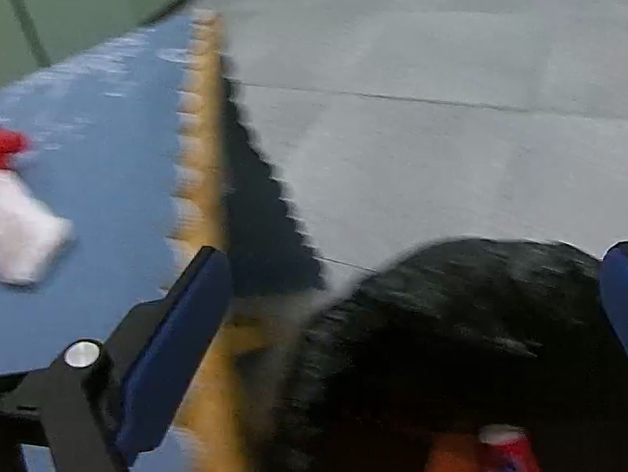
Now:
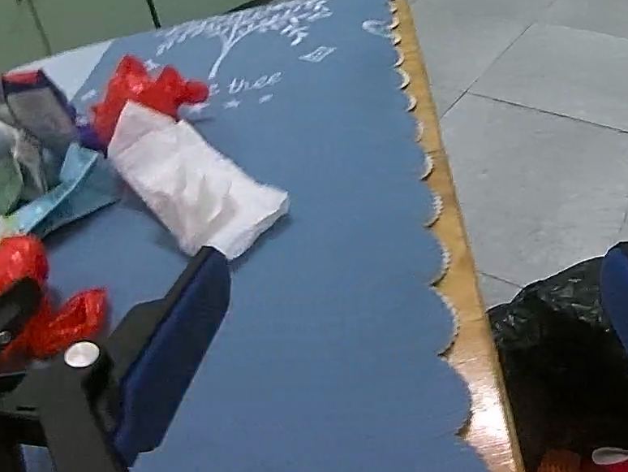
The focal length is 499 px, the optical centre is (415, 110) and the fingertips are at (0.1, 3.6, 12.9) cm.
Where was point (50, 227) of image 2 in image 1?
out of view
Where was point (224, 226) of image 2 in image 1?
[26, 256]
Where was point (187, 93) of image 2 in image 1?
[9, 144]
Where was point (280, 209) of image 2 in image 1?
[66, 236]
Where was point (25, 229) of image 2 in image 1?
out of view
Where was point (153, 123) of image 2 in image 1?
out of view
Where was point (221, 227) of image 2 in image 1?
[23, 257]
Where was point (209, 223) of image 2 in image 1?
[14, 255]
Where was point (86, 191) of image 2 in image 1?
out of view
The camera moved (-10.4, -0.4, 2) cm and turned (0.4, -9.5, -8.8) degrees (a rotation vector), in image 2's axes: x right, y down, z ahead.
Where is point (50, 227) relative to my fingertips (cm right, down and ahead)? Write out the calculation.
Same point in image 1: out of view, so can't triangulate
Depth by eye ≈ 24.1 cm
Right of the camera ≈ -22.6 cm
Down from the camera ≈ 7.2 cm
From the fingertips = (right, down, depth) - fingertips = (-22.6, 7.2, 24.1) - (0.1, 3.6, 12.9) = (-22.7, 3.6, 11.2) cm
Between the fingers? no
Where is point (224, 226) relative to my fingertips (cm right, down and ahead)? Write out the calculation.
Same point in image 1: (26, 256)
Lens distortion: too large to triangulate
Depth by eye ≈ 22.6 cm
Right of the camera ≈ -9.3 cm
Down from the camera ≈ 5.7 cm
From the fingertips = (right, down, depth) - fingertips = (-9.3, 5.7, 22.6) - (0.1, 3.6, 12.9) = (-9.4, 2.1, 9.7) cm
Between the fingers? no
